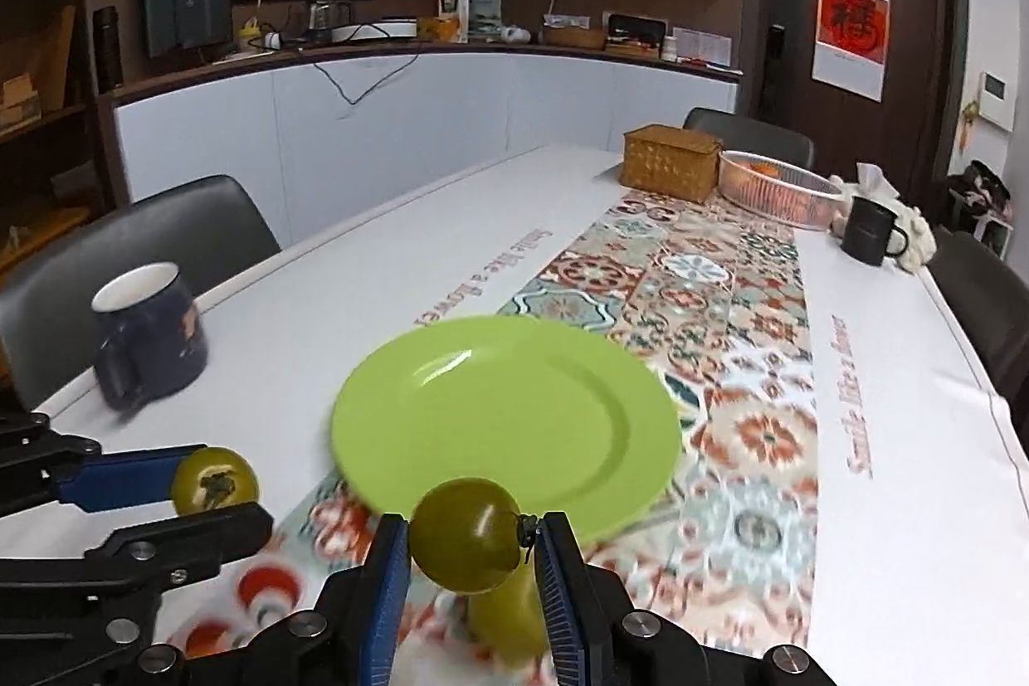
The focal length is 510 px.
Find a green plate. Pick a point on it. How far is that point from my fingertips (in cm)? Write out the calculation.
Where the fingertips would meet: at (476, 531), depth ≈ 12.9 cm
Green plate: at (545, 408), depth ≈ 33.9 cm
Forward = object depth - fingertip depth = 33.9 - 12.9 = 21.0 cm
Right of the fingertips ≈ 4.8 cm
Down from the fingertips ≈ -2.5 cm
Total distance = √(forward² + right² + down²) = √(21.0² + 4.8² + (-2.5)²) = 21.7 cm
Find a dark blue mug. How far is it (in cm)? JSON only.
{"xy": [153, 352], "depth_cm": 32.9}
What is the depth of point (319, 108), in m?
1.078
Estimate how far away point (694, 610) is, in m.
0.223
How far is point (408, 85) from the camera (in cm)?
130.0
